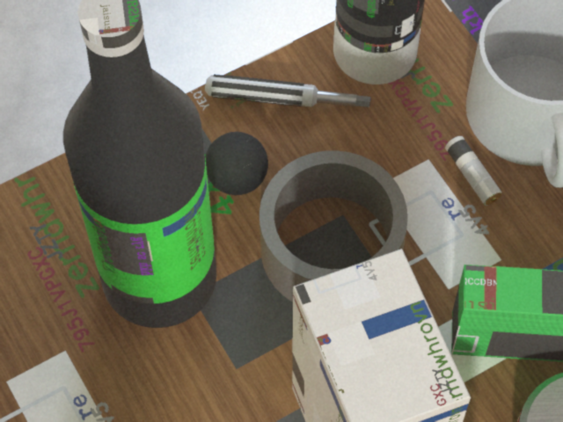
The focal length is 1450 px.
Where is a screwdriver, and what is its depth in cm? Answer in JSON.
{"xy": [277, 91], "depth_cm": 100.5}
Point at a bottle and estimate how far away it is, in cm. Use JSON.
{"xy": [140, 174], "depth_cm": 76.8}
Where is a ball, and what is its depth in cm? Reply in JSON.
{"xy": [237, 163], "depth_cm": 95.0}
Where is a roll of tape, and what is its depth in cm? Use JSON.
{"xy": [320, 184], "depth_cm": 96.6}
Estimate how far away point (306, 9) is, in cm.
202.0
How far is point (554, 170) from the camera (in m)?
0.960
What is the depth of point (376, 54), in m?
0.991
